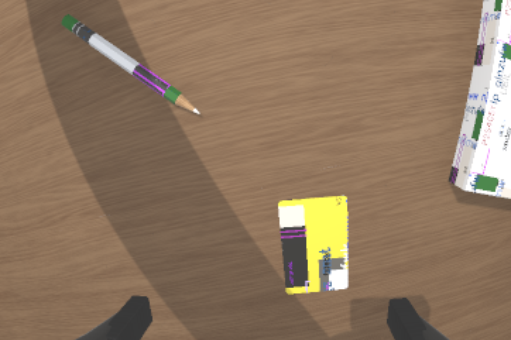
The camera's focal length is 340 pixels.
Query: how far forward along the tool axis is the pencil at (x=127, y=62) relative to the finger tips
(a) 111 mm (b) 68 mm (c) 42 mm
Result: a
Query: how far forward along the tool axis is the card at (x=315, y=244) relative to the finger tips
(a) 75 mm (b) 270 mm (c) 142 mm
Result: c
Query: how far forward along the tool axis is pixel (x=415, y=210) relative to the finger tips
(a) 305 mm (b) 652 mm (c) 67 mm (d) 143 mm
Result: d
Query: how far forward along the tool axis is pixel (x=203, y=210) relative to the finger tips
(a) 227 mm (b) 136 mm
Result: b
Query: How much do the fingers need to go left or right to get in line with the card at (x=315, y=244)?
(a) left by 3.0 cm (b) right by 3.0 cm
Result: b
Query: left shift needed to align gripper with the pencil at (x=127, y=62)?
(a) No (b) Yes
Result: b
